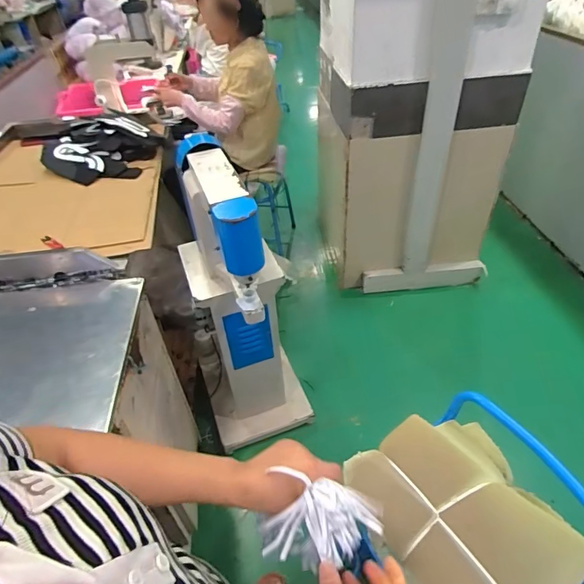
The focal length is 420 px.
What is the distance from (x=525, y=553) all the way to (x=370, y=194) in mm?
1457

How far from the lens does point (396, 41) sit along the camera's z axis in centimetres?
146.5

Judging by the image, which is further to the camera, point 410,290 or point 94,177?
point 410,290

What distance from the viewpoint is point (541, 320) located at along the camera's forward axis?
2002 mm

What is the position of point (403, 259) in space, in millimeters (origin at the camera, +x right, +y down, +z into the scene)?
(540, -160, 2032)

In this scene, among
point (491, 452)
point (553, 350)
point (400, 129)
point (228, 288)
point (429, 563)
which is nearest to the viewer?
point (429, 563)

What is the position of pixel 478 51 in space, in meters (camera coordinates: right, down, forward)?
(0.660, -0.854, 1.489)

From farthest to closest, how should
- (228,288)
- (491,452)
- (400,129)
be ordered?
1. (400,129)
2. (228,288)
3. (491,452)

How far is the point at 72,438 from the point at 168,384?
776mm

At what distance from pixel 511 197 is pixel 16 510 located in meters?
2.85

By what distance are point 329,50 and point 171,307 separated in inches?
52.17

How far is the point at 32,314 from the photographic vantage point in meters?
0.99

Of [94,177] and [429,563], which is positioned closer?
[429,563]

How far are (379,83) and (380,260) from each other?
81.0 centimetres

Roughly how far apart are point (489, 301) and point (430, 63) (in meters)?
1.17

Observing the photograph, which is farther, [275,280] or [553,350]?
[553,350]

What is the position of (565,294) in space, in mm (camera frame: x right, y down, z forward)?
(1368, 10, 2095)

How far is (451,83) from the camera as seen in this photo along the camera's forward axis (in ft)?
5.11

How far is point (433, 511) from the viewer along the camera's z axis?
0.79 metres

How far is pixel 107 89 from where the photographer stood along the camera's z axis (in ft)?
6.37

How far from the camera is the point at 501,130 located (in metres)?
1.67

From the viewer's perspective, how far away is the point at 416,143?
1.69 metres

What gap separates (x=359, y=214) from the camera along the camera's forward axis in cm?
194.6
